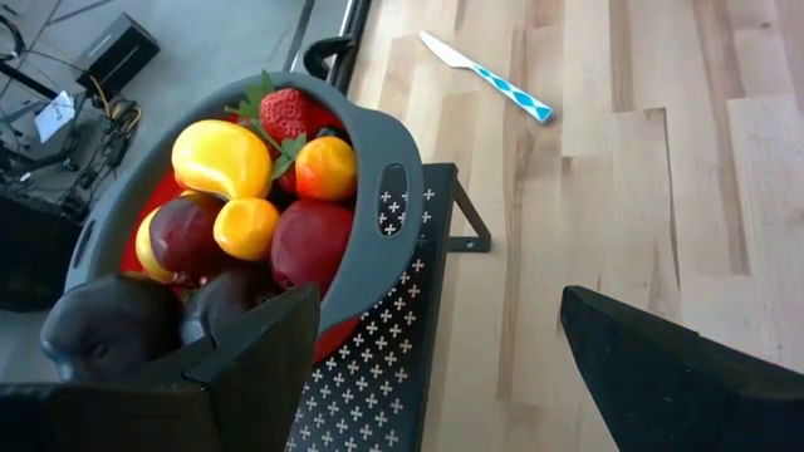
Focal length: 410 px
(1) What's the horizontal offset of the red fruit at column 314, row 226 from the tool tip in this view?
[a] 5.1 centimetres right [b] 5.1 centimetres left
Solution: [b]
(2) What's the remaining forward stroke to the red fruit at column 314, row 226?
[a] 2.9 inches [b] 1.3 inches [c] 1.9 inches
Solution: [a]
